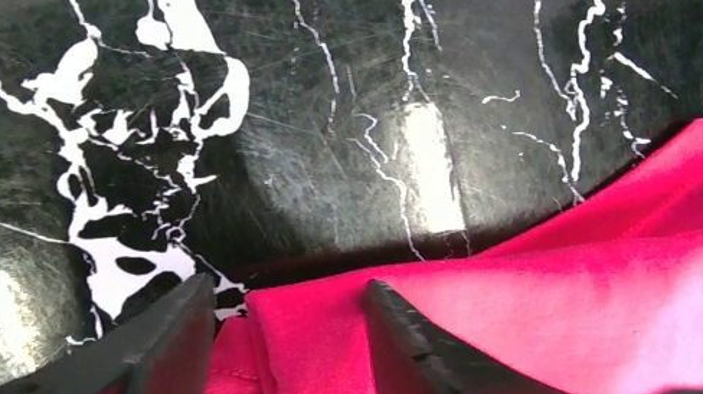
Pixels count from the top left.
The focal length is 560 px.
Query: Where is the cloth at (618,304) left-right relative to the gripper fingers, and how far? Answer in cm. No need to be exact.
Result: Right: 9 cm.
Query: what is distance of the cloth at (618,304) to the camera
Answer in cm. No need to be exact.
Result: About 16 cm.
